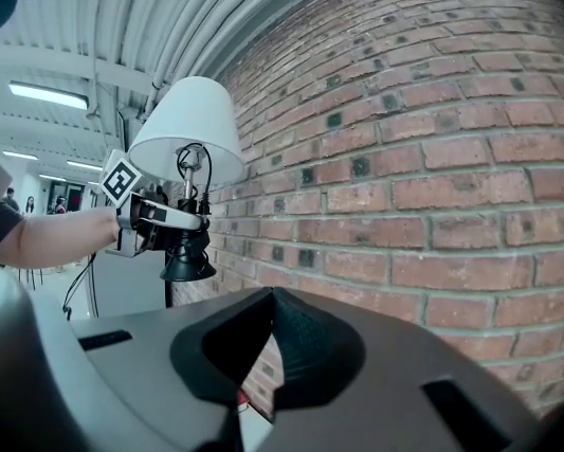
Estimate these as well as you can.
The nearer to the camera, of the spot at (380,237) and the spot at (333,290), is the spot at (380,237).
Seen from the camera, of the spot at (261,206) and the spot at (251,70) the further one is the spot at (251,70).
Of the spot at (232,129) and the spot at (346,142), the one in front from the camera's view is the spot at (232,129).
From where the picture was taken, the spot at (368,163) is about 25.6 centimetres away.
